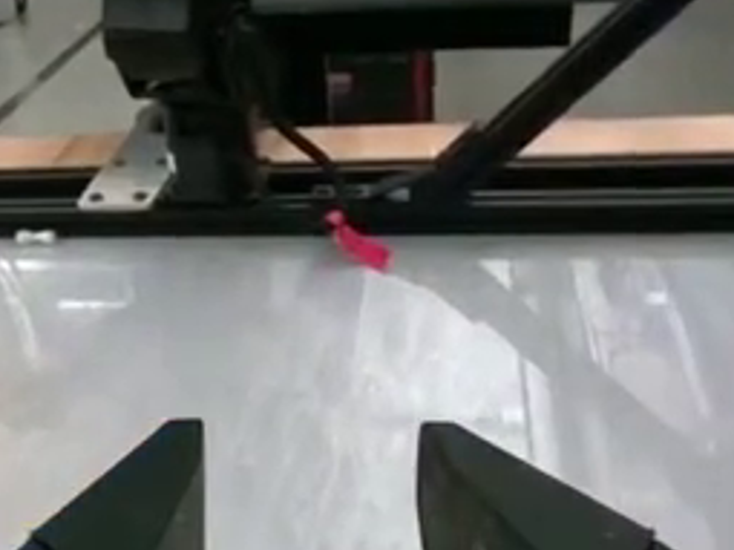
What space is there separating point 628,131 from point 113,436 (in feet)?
1.438

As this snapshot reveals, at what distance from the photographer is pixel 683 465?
0.392 metres

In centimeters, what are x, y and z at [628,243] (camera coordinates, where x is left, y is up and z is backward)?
(-14.4, 1.7, -55.0)

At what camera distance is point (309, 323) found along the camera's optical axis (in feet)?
1.594

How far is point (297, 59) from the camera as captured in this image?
2.886ft

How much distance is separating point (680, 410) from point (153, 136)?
0.406 m

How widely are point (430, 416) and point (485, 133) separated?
0.192 metres

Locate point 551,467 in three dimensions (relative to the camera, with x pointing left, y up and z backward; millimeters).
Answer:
(-73, -78, -390)

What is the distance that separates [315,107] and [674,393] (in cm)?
55.6

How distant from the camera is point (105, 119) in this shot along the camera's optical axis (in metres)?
3.090

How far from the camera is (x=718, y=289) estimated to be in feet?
1.657

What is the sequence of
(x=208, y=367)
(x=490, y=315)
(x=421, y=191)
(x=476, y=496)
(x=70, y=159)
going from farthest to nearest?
(x=70, y=159)
(x=421, y=191)
(x=490, y=315)
(x=208, y=367)
(x=476, y=496)

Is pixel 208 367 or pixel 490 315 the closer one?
pixel 208 367

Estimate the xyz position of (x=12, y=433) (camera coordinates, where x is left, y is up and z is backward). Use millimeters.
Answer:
(163, -73, -410)

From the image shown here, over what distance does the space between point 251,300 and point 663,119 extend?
35.4cm

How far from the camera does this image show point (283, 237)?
1.867ft

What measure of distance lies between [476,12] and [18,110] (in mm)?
2760

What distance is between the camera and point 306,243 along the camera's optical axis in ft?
1.840

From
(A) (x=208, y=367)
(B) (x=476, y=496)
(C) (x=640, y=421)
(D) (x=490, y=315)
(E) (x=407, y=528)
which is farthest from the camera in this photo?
(D) (x=490, y=315)

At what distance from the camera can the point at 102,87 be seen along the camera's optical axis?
338.2cm

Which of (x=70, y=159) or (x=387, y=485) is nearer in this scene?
(x=387, y=485)

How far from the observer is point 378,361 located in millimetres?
456

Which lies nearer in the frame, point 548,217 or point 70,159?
point 548,217
